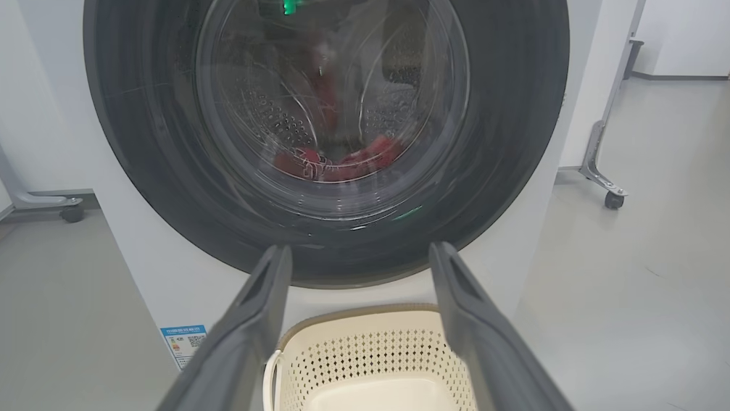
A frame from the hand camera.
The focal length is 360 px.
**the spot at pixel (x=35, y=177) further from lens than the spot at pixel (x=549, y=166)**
yes

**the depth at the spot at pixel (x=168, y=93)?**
roughly 13.4 inches

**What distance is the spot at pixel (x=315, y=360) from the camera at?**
roughly 20.4 inches

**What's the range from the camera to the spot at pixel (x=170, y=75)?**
roughly 13.2 inches

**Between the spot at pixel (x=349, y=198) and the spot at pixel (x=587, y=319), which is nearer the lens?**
the spot at pixel (x=349, y=198)

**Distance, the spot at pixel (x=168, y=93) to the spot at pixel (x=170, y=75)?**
roughly 0.7 inches

